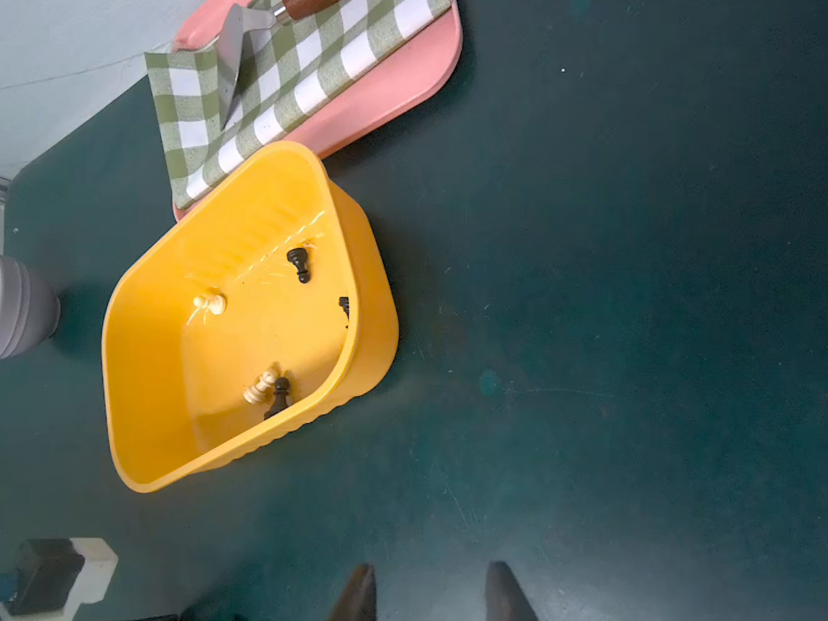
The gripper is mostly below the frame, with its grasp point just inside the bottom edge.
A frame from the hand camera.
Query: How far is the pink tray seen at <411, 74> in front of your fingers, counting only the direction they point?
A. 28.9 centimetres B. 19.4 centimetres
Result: A. 28.9 centimetres
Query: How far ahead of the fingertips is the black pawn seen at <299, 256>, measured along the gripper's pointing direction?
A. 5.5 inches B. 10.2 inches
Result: B. 10.2 inches
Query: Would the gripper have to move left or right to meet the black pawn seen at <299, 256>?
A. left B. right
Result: A. left
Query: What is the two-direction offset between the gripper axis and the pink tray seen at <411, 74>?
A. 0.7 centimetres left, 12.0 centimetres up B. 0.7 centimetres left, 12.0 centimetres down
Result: A. 0.7 centimetres left, 12.0 centimetres up
